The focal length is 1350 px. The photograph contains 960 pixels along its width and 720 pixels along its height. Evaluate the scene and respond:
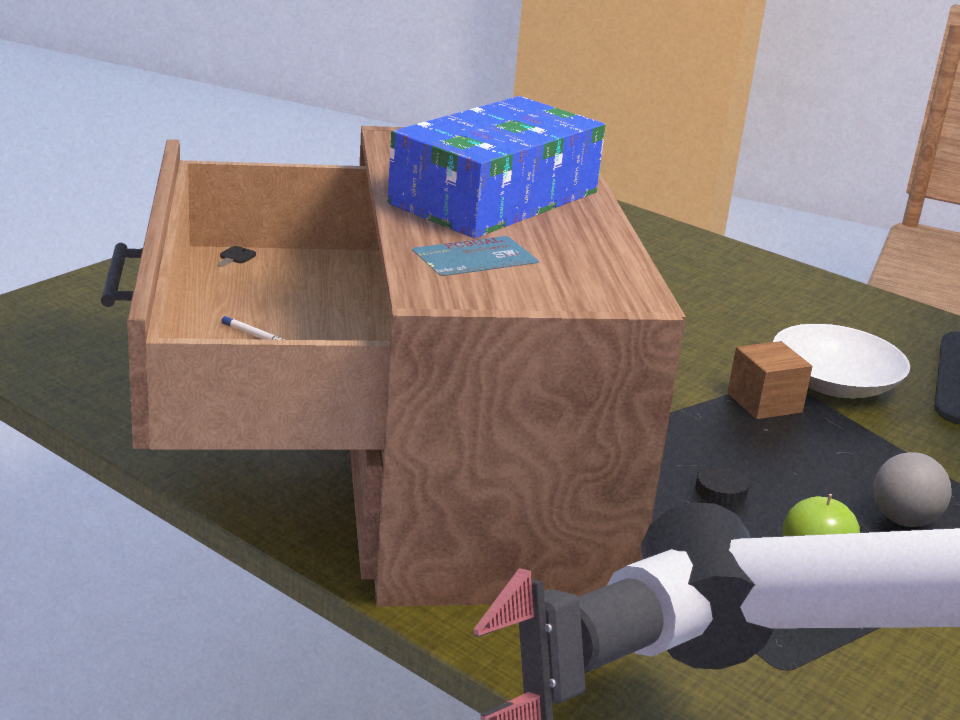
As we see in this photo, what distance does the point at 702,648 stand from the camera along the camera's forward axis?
896 millimetres

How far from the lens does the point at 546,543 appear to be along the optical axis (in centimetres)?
105.3

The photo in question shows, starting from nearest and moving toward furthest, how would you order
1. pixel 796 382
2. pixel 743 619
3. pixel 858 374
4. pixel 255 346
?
pixel 743 619, pixel 255 346, pixel 796 382, pixel 858 374

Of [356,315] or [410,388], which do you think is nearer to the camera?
[410,388]

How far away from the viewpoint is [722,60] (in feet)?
10.061

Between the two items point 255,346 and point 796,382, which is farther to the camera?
point 796,382

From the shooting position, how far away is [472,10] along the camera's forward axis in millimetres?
3920

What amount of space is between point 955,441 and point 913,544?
583 mm

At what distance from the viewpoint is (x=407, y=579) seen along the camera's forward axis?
105.2 cm

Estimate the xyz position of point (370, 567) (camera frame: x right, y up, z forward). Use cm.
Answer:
(-8.6, -16.3, 106.3)

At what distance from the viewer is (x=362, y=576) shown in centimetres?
106.6

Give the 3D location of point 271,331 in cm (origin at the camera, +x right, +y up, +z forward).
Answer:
(-18.0, 2.5, 116.5)

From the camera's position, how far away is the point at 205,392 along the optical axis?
973 millimetres

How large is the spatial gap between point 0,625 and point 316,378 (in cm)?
120.7

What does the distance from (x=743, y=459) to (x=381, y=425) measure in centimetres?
44.4

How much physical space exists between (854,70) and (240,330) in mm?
2789

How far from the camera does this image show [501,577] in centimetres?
106.3

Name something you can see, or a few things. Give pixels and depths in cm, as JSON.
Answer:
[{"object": "card", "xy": [474, 255], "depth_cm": 104.7}, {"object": "bowl", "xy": [846, 359], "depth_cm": 149.6}]
